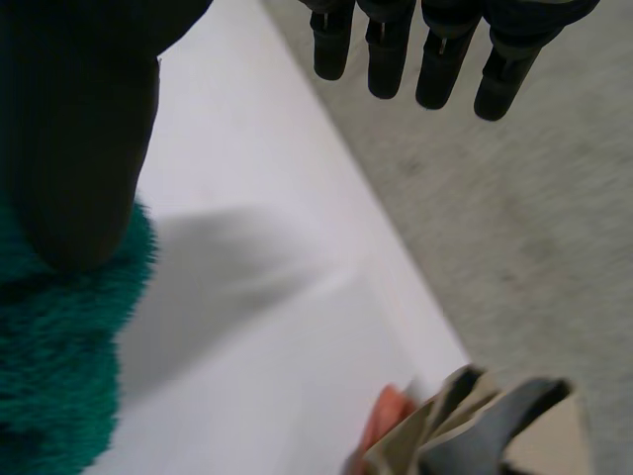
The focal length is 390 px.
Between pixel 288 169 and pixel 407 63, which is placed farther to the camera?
pixel 407 63

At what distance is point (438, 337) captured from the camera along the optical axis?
20.40 inches

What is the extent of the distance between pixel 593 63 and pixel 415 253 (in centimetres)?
31.8

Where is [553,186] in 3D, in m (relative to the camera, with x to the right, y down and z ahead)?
(0.303, -0.060, 0.488)

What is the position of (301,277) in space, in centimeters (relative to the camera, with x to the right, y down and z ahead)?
(-1.0, 3.7, 33.8)

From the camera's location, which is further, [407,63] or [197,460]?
[407,63]

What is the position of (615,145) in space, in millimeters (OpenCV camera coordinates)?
(354, -104, 452)

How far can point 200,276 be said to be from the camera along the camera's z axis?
253 millimetres

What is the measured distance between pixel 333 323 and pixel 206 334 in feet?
0.447

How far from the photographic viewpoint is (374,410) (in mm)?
317

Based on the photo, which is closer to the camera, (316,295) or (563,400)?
(563,400)

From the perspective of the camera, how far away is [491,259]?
537 millimetres

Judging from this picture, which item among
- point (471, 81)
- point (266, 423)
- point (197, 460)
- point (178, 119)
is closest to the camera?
point (197, 460)

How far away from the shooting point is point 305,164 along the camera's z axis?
1.513ft

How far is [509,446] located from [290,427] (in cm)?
13.3

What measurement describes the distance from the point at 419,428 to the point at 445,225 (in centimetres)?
33.6

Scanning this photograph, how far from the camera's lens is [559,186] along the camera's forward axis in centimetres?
48.5

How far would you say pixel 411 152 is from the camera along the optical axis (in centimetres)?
56.8

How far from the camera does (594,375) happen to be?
1.630 feet

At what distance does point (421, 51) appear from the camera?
540mm

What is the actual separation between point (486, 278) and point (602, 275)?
0.134 m

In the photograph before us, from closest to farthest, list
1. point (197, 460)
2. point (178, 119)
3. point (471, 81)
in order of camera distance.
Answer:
point (197, 460) → point (178, 119) → point (471, 81)

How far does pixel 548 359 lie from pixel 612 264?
149 mm
